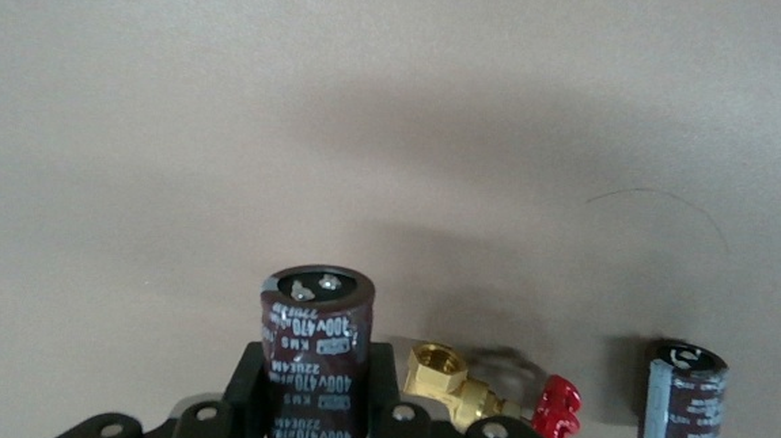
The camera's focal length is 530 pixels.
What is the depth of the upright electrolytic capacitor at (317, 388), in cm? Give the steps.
True size ≈ 2.4 cm
Edge pixels: (270, 388), (366, 388)
Size in pixels = 366 − 270 = 96 px
Depth = focal length × true size / size in pixels = 530 × 2.4 / 96 = 13.2 cm
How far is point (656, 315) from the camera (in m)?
0.237
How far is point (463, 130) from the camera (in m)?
0.228
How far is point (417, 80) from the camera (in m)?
0.225
